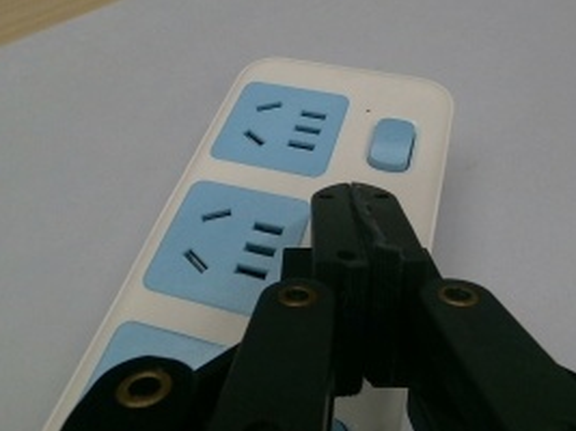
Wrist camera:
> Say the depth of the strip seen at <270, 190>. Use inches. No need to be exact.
5 inches
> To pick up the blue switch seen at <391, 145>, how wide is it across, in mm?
11 millimetres
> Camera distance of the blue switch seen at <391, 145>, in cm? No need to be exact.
13 centimetres
